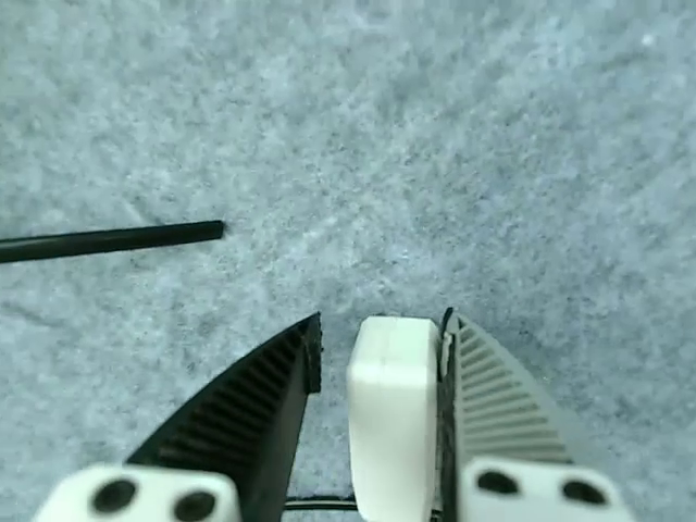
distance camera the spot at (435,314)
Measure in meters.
About 0.134 m.

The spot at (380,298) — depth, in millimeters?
About 132 mm.

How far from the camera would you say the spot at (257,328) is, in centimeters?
About 13.8 cm.

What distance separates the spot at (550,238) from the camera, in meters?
About 0.124 m.

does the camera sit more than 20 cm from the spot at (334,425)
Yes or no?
No.

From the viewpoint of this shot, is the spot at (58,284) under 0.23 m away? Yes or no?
Yes.

